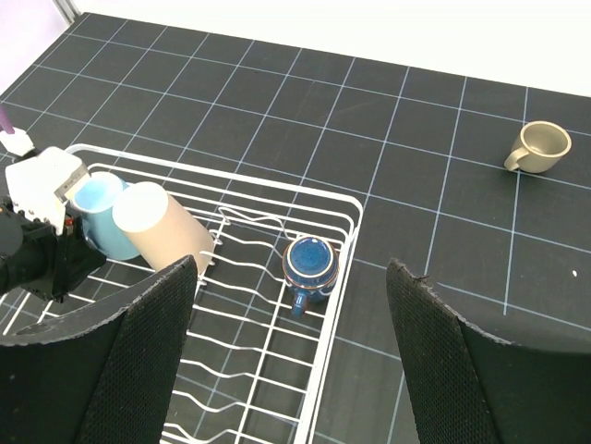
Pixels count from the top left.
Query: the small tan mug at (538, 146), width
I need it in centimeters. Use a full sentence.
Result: The physical width of the small tan mug at (538, 146) comes out to 6.2 cm.
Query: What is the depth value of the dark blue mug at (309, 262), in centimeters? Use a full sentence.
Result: Looking through the camera, the dark blue mug at (309, 262) is about 39.1 cm away.
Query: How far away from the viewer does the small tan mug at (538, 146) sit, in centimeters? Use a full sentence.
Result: In this image, the depth of the small tan mug at (538, 146) is roughly 54.3 cm.
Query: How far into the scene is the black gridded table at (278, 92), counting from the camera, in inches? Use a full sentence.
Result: Looking through the camera, the black gridded table at (278, 92) is about 26.1 in away.
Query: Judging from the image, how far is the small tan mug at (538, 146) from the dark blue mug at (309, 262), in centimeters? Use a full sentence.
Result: The small tan mug at (538, 146) and the dark blue mug at (309, 262) sit about 41.5 cm from each other.
